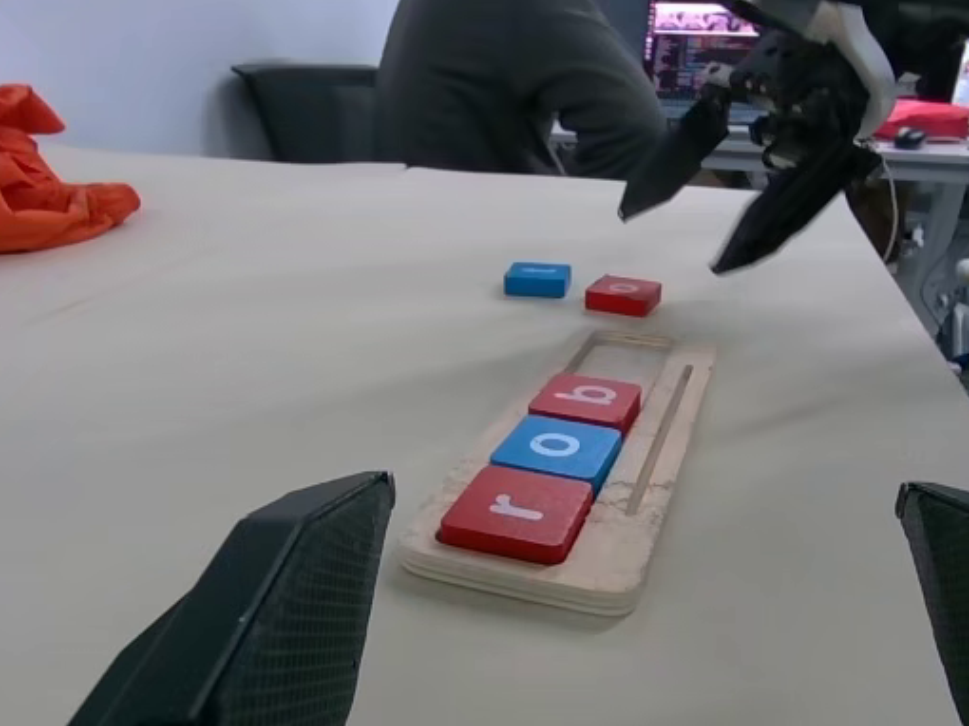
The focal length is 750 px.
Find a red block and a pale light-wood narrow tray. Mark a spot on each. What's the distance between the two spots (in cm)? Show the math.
Red block: pixel (515, 514), depth: about 19.4 cm
Pale light-wood narrow tray: pixel (601, 576), depth: about 17.9 cm
Difference in the image plane: about 2.6 cm
Depth difference = 19.4 - 17.9 = 1.5 cm
Distance = sqrt(difference in the image plane^2 + depth difference^2) = sqrt(2.6^2 + 1.5^2) = 3.0 cm
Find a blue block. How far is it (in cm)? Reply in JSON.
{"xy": [559, 447], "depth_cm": 22.6}
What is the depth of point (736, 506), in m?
0.226
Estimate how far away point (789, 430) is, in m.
0.272
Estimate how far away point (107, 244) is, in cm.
45.9
